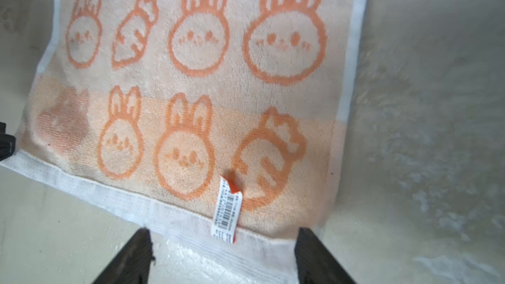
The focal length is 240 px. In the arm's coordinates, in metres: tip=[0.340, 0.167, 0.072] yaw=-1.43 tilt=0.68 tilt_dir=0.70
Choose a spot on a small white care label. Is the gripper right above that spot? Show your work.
Small white care label: at (228, 205)
Going straight down, the gripper lands at: (260, 203)
Gap right in the image ~ -0.021 m
Gap up in the image ~ -0.004 m
Image right, in the arm's axes = (cos(yaw), sin(yaw)) = (cos(-1.43), sin(-1.43)) = (0.140, -0.990)
Image up, in the arm's axes = (-sin(yaw), cos(yaw)) = (0.990, 0.140)
Move = gap right * image right + gap up * image up = -0.021 * (0.140, -0.990) + (-0.004) * (0.990, 0.140) = (-0.007, 0.020) m
Target = tip + move = (0.340, 0.167) + (-0.007, 0.020) = (0.333, 0.187) m
Length of the move = sqrt((-0.007)**2 + 0.020**2) = 0.021 m
Lined up (within 0.02 m)? 0.021 >= 0.02, so no
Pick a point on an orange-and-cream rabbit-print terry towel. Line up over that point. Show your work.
Orange-and-cream rabbit-print terry towel: at (195, 75)
Going straight down, the gripper lands at: (260, 203)
Gap right in the image ~ -0.045 m
Gap up in the image ~ 0.080 m
Image right, in the arm's axes = (cos(yaw), sin(yaw)) = (cos(-1.43), sin(-1.43)) = (0.140, -0.990)
Image up, in the arm's axes = (-sin(yaw), cos(yaw)) = (0.990, 0.140)
Move = gap right * image right + gap up * image up = -0.045 * (0.140, -0.990) + 0.080 * (0.990, 0.140) = (0.073, 0.056) m
Target = tip + move = (0.340, 0.167) + (0.073, 0.056) = (0.413, 0.223) m
Length of the move = sqrt(0.073**2 + 0.056**2) = 0.092 m
Already lined up (within 0.02 m)? 0.092 >= 0.02, so no
